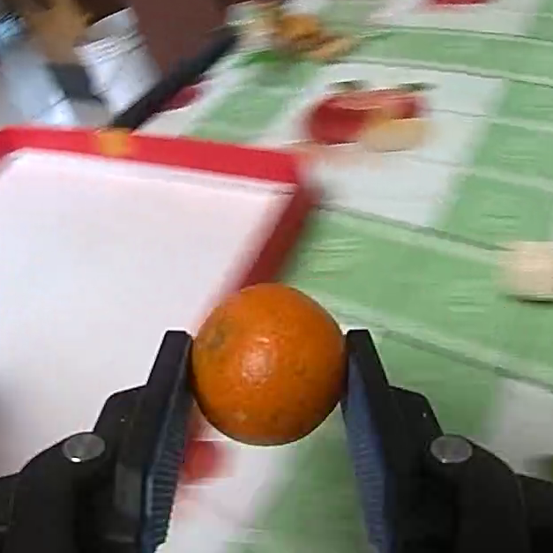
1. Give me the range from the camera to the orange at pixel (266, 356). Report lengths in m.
0.100 metres
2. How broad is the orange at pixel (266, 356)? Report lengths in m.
0.030 metres
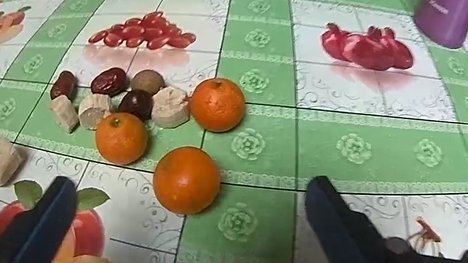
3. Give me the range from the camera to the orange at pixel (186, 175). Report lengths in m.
0.139 metres
